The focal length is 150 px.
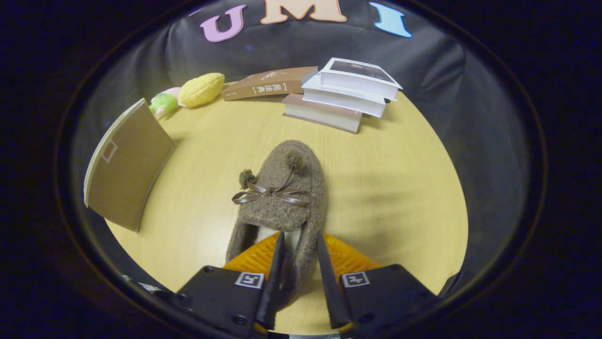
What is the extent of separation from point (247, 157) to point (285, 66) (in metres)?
0.631

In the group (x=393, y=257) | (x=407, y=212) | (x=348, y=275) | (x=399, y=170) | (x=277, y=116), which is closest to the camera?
(x=348, y=275)

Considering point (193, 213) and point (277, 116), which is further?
point (277, 116)

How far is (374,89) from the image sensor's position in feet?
0.752

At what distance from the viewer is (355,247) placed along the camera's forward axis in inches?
6.46

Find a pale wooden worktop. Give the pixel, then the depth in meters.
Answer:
[386, 189], 0.203 meters

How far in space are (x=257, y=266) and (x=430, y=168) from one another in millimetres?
313

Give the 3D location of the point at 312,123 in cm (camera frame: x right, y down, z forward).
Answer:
(1.5, -11.8, 28.8)

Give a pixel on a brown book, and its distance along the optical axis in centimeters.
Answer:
(267, 83), 29.4 centimeters

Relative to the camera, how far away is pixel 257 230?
0.517 feet

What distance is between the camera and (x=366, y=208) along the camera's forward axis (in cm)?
19.0

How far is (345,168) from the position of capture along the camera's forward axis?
223 millimetres

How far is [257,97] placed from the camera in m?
0.362

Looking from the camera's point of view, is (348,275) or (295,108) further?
(295,108)

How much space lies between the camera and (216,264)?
0.150m

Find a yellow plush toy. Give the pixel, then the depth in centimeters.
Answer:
(201, 89), 31.6 centimeters

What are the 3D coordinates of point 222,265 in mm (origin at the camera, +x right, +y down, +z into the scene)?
(-110, 139, 151)

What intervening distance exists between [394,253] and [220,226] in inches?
9.48

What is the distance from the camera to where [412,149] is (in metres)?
0.242

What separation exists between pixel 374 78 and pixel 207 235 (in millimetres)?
421

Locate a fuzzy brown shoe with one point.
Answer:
[279, 197]
